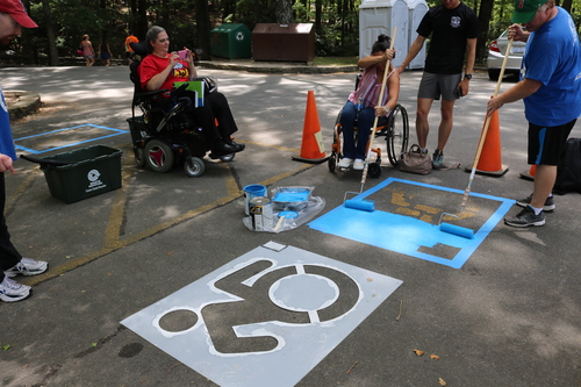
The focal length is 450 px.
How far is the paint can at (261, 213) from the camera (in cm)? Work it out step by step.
Edge pixels: (259, 196), (259, 231)
Physical size ≈ 30.9 cm
Apparent size = 231 - 196 = 35 px
Distance from the camera = focal length * physical size / apparent size = 450 * 30.9 / 35 = 397.3 cm
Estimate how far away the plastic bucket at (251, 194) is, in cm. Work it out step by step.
Edge pixels: (248, 184), (248, 215)
Physical size ≈ 29.0 cm
Apparent size = 215 - 184 = 31 px
Distance from the camera = focal length * physical size / apparent size = 450 * 29.0 / 31 = 421.0 cm
